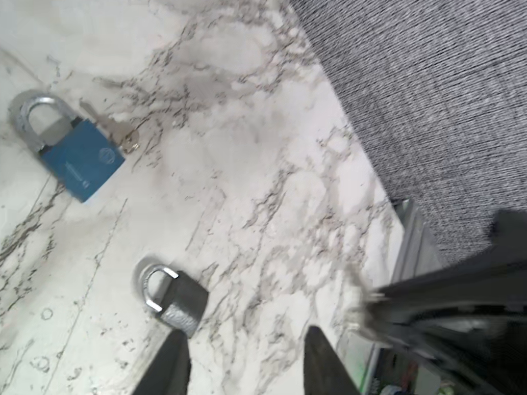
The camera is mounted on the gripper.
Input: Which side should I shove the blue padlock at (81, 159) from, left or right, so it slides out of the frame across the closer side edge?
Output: Right
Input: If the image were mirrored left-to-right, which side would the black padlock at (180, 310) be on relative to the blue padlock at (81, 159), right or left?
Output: Left
